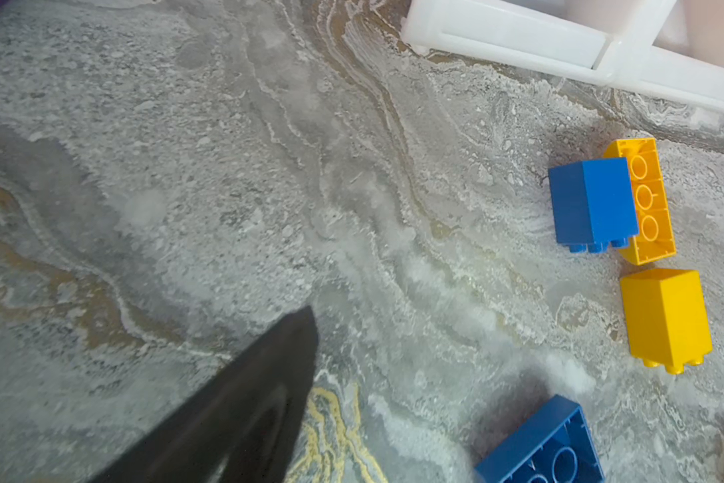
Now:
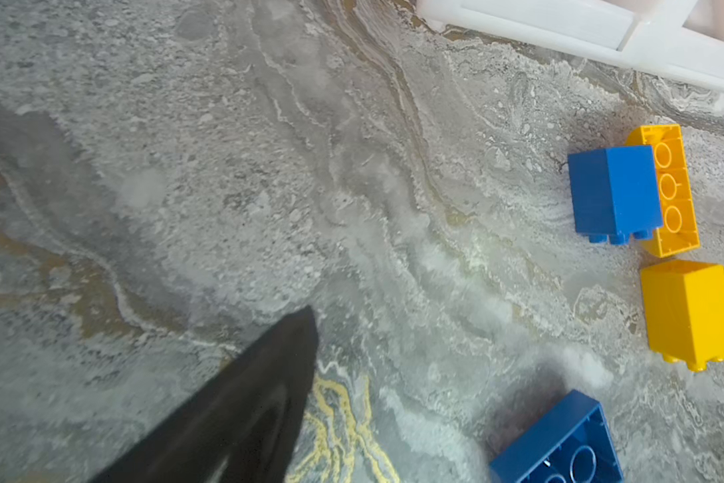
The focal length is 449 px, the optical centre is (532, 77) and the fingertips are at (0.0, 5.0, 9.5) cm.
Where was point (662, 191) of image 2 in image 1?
[638, 201]
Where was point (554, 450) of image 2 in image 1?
[536, 451]
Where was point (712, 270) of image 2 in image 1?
[687, 276]
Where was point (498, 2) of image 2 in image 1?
[477, 27]
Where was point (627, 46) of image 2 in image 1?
[601, 65]
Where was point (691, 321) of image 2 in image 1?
[667, 327]
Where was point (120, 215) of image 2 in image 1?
[123, 233]
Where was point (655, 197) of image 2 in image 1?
[631, 207]
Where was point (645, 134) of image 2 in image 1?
[622, 148]
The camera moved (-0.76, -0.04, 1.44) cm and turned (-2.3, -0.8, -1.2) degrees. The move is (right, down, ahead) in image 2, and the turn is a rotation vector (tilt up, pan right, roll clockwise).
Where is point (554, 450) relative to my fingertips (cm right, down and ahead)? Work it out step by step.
In image 1: (536, 451)
Lens distortion: small
Corrected for the turn = (536, 451) rotated by (2.3, 0.8, 1.2) degrees = (535, 422)
Disparity in y = 422 - 450 = -28 px
Pixels from centre = 422 - 77 = 345 px
Depth = (focal length * move down - pixels from centre * move ahead) / disparity = (449 * (-0.04) - 345 * 1.44) / (-28) = (-17.96 - 496.8) / (-28) = -514.76 / (-28) = 18.4 cm
Right of the camera ~ 0.9 cm
Down from the camera ~ 14.4 cm
Offset = (right, down, depth) - fingertips = (0.9, 14.4, 18.4) - (0.0, 5.0, 9.5) = (0.9, 9.4, 8.9) cm
Is that point where the fingertips would close? no
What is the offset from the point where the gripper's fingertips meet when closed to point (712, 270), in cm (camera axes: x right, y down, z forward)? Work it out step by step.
In image 1: (687, 276)
Lens distortion: small
Corrected for the turn = (687, 276) rotated by (2.3, 0.8, 1.2) degrees = (687, 259)
Disparity in x = 687 - 712 = -25 px
Pixels from centre = 687 - 532 = 155 px
Depth = (focal length * move right - pixels from centre * move ahead) / disparity = (449 * (-0.76) - 155 * 1.44) / (-25) = (-341.24 - 223.2) / (-25) = -564.44 / (-25) = 22.6 cm
Right of the camera ~ 9.1 cm
Down from the camera ~ 9.1 cm
Offset = (right, down, depth) - fingertips = (9.1, 9.1, 22.6) - (0.0, 5.0, 9.5) = (9.1, 4.1, 13.1) cm
Is that point where the fingertips would close? no
